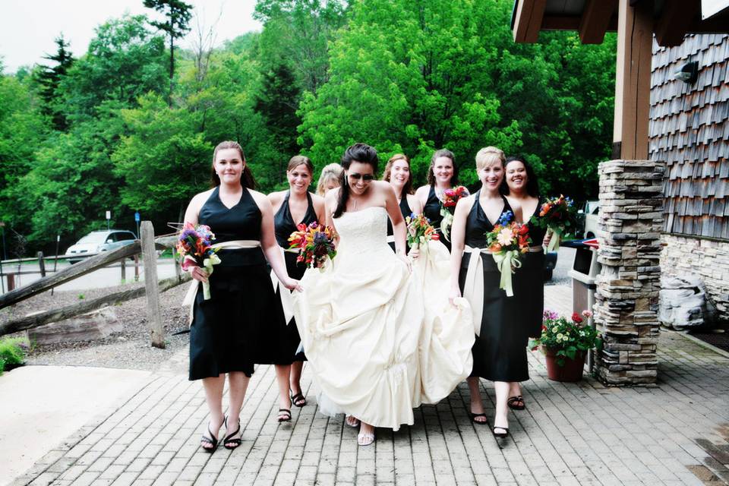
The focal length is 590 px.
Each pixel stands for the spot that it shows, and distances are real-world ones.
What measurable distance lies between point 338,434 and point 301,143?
2009cm

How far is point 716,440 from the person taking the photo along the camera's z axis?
4535 millimetres

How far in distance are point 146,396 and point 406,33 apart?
17.8 metres

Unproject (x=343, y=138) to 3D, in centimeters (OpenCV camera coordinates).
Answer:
(-79, -393, 2219)

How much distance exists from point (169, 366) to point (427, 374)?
12.2 ft

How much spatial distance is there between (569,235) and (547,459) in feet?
6.96

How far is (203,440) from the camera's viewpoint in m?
4.59

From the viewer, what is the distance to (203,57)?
34656mm

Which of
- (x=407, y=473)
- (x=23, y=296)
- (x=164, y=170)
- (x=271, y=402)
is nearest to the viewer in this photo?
(x=407, y=473)

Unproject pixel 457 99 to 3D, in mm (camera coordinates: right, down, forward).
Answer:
(3380, -5201, 21438)

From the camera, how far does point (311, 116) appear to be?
22453 millimetres

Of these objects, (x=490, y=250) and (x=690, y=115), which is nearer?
(x=490, y=250)

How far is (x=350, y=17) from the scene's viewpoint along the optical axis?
1312 inches

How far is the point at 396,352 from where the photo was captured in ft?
15.2

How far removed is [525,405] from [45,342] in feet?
21.6

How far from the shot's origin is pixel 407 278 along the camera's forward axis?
16.1 ft

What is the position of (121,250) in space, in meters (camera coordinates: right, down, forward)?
(-3.57, 0.12, 8.67)

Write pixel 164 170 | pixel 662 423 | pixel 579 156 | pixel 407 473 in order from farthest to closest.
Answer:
pixel 164 170, pixel 579 156, pixel 662 423, pixel 407 473

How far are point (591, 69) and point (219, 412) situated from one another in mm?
26266

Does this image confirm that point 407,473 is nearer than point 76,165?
Yes

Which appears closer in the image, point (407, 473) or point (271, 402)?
point (407, 473)

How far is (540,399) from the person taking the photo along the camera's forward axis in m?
5.68

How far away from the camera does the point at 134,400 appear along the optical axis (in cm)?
586
